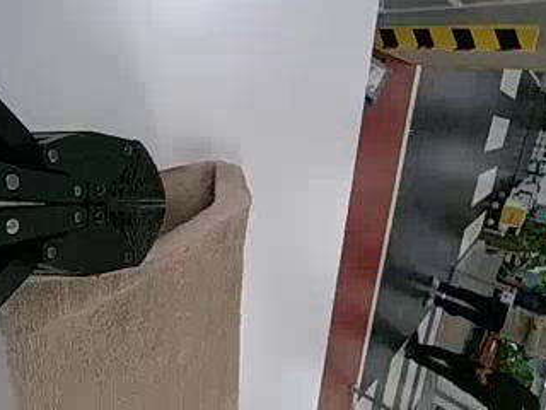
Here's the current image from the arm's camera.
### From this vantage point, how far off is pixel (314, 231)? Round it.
44cm.

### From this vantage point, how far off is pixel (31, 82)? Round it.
20cm.

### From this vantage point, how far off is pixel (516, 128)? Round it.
818cm.

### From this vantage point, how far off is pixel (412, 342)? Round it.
479cm.

